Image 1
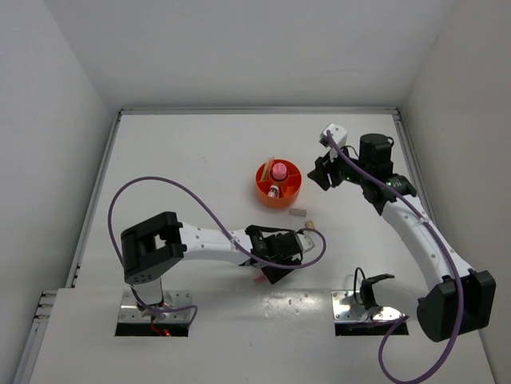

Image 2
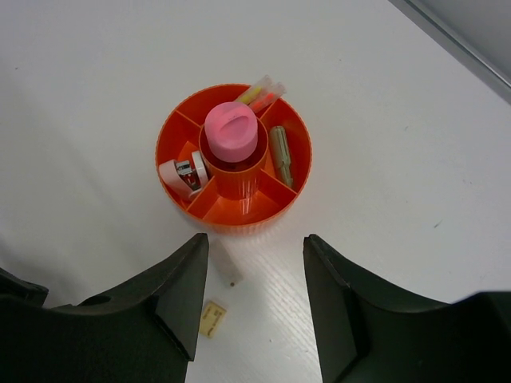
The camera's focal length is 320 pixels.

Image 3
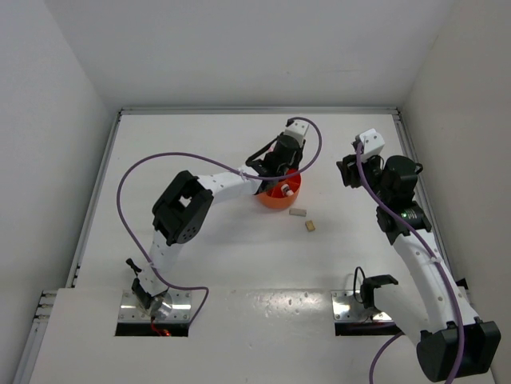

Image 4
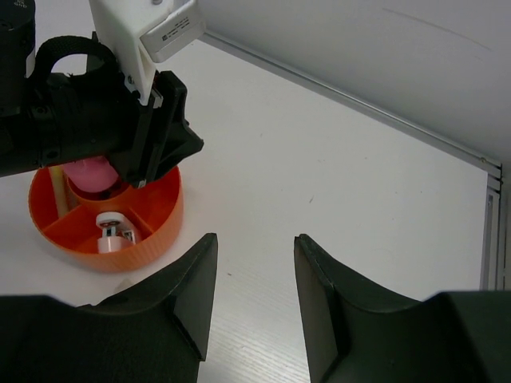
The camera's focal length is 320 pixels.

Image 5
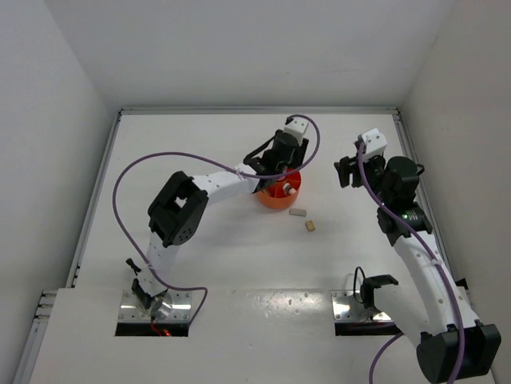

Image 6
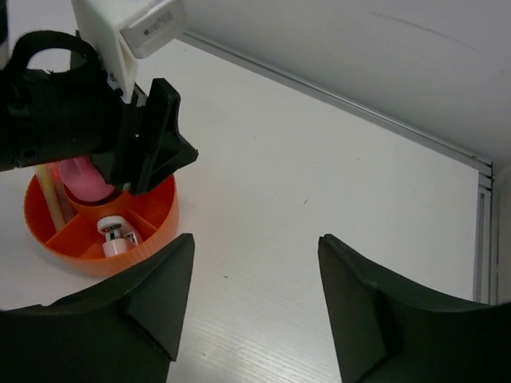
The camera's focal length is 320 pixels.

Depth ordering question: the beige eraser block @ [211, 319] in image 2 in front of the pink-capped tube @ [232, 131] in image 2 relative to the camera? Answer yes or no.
no
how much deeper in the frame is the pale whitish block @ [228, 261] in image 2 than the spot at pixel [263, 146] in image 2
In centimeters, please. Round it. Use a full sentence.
The difference in camera distance, the pale whitish block @ [228, 261] in image 2 minus the spot at pixel [263, 146] in image 2, is 8 centimeters.
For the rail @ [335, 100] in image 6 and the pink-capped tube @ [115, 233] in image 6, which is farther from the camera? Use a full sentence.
In terms of distance to the camera, between the rail @ [335, 100] in image 6 and the pink-capped tube @ [115, 233] in image 6 the larger belongs to the rail.
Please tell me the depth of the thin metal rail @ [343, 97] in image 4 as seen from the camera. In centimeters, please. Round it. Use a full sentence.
The depth of the thin metal rail @ [343, 97] in image 4 is 60 centimeters.
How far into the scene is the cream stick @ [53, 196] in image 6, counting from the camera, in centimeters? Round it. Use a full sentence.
The camera is separated from the cream stick @ [53, 196] in image 6 by 33 centimeters.
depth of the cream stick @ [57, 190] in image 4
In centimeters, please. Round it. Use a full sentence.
The cream stick @ [57, 190] in image 4 lies at roughly 33 centimeters from the camera.
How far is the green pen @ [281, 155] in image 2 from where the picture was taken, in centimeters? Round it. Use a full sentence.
The estimated depth of the green pen @ [281, 155] in image 2 from the camera is 35 centimeters.
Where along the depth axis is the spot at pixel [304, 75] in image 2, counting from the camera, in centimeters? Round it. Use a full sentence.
The distance from the camera to the spot at pixel [304, 75] in image 2 is 44 centimeters.
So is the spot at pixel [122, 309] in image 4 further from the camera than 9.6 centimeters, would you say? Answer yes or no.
no
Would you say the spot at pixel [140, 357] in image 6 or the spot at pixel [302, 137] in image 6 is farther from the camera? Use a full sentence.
Between the spot at pixel [302, 137] in image 6 and the spot at pixel [140, 357] in image 6, the one that lies farther from the camera is the spot at pixel [302, 137] in image 6.
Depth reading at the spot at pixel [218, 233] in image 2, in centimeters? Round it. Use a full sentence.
The camera is separated from the spot at pixel [218, 233] in image 2 by 37 centimeters.
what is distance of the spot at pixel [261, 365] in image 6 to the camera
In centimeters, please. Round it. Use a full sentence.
The camera is separated from the spot at pixel [261, 365] in image 6 by 36 centimeters.
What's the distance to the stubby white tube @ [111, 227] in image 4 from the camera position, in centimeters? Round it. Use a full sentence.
Measured from the camera, the stubby white tube @ [111, 227] in image 4 is 31 centimeters away.
